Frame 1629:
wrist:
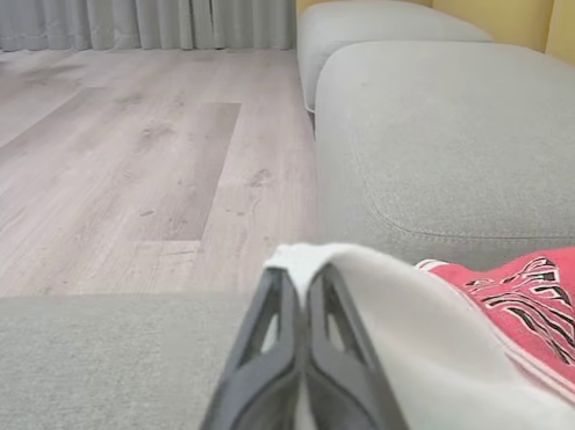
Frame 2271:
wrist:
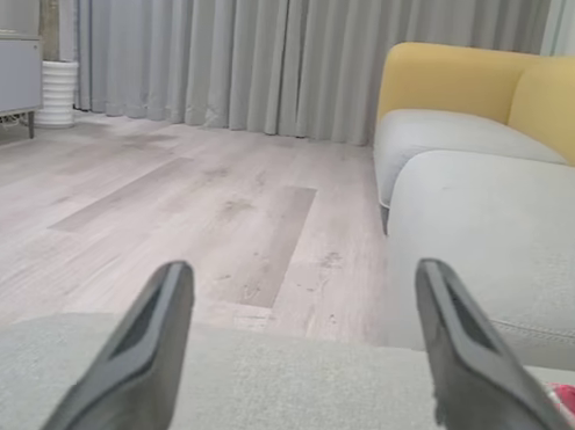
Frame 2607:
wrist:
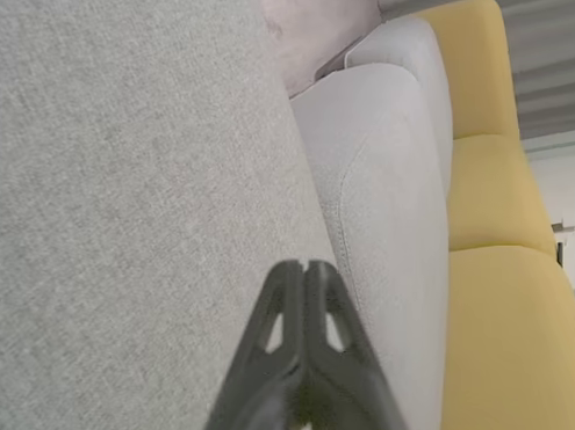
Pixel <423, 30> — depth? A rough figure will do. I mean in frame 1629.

6 feet.

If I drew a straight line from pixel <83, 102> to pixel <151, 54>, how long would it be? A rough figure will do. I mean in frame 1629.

4 feet.

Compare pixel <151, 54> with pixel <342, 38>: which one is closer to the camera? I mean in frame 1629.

Pixel <342, 38>.

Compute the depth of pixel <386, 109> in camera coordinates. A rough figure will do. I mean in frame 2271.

9 feet.

